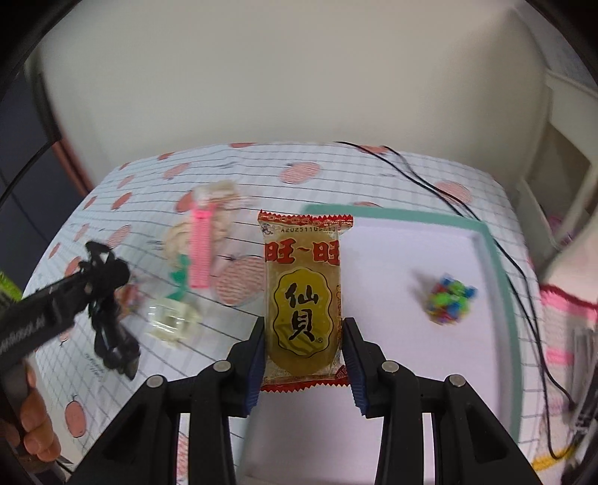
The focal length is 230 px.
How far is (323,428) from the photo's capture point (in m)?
0.143

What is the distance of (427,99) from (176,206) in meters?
0.499

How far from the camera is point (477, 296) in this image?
19.1 cm

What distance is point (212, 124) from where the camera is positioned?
434mm

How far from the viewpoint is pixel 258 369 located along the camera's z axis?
0.278 ft

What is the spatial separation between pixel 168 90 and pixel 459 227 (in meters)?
0.641

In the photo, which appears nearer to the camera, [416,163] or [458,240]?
[458,240]

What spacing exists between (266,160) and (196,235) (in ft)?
0.776

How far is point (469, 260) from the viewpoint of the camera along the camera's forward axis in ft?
0.716

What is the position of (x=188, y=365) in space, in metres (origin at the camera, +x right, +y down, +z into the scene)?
(-0.117, 0.113, 0.187)

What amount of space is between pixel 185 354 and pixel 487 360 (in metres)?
0.300

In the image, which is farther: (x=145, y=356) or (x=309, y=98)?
(x=309, y=98)

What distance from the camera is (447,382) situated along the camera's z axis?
0.203 feet

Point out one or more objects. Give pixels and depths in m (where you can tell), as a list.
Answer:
- clear tape roll (170, 317)
- pink comb (202, 254): 0.233 m
- green-rimmed tray (497, 269): 0.194 m
- rice cracker packet (304, 299): 0.104 m
- small multicoloured toy (450, 299): 0.168 m

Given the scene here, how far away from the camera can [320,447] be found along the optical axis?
0.131 meters

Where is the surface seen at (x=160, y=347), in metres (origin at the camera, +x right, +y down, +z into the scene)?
(-0.161, 0.105, 0.199)

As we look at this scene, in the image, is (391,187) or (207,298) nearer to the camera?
(207,298)

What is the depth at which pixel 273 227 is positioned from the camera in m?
0.113
